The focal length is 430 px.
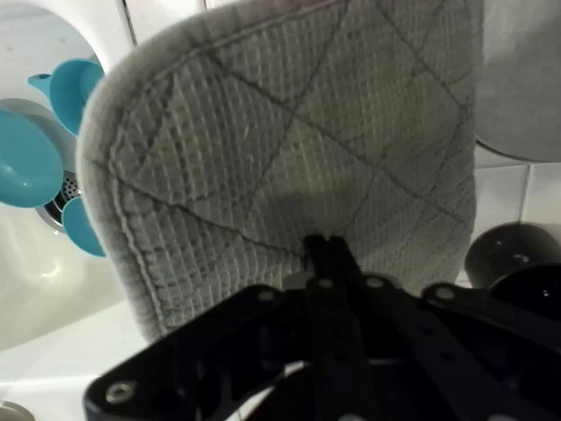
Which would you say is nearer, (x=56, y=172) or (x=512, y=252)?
(x=512, y=252)

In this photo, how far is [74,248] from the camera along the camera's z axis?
65.3 cm

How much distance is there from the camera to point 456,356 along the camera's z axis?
9.1 centimetres

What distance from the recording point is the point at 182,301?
6.06 inches

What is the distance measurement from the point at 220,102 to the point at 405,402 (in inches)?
3.73

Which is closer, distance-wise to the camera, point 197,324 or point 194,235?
point 197,324

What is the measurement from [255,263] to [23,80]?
0.508 meters

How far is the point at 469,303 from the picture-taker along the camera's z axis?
11.9 cm

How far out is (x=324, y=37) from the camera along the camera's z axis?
0.456 feet

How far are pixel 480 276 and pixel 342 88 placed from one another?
0.259 m

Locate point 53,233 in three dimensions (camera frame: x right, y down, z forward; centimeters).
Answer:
(-35.3, 3.6, 64.4)

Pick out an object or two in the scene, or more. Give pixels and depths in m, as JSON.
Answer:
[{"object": "grey quilted mat", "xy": [283, 158], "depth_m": 0.151}]

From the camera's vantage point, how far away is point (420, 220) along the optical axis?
19.4 centimetres

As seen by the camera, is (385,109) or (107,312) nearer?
(385,109)

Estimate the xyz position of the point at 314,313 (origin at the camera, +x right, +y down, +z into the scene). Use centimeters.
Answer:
(0.8, 2.5, 10.7)

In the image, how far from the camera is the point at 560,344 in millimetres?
103

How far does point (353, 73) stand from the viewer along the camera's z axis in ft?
0.489

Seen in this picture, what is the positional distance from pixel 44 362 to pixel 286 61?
0.603 metres
